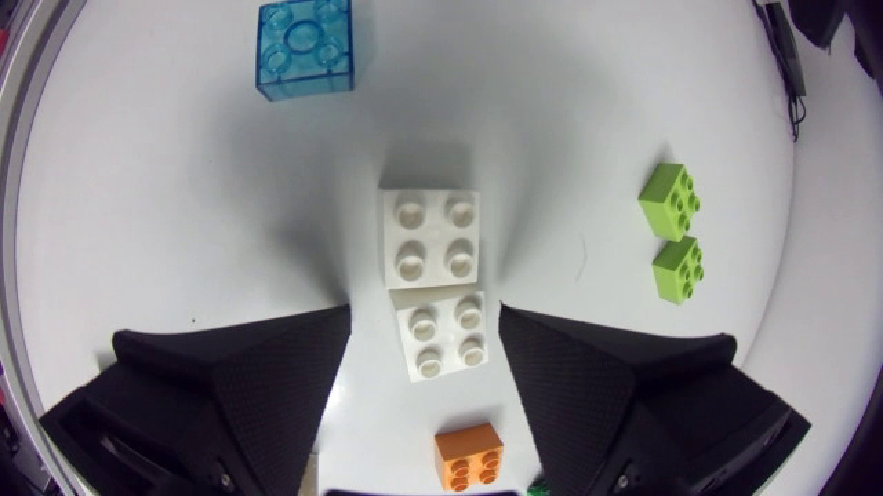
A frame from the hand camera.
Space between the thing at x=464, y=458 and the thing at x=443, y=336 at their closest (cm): 5.4
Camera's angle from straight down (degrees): 21
